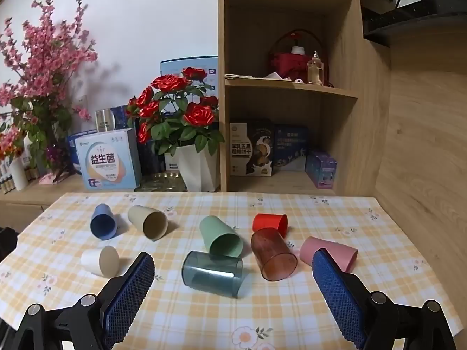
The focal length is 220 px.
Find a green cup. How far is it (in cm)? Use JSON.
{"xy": [218, 230], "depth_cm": 41.3}
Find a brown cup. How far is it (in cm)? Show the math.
Position in the image: (276, 261)
Endpoints: (257, 260), (288, 248)
Size in pixels = √((288 − 257)² + (260 − 248)²) = 33 px
Actual size ≈ 5.8 cm
Depth = focal length × actual size / size in pixels = 220 × 5.8 / 33 = 38.7 cm
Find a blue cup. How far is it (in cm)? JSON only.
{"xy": [103, 222], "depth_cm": 50.2}
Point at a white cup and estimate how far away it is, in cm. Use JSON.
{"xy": [101, 261], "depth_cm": 34.1}
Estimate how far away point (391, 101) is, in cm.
50.7
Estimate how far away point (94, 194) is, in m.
0.70
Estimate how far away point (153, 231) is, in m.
0.49
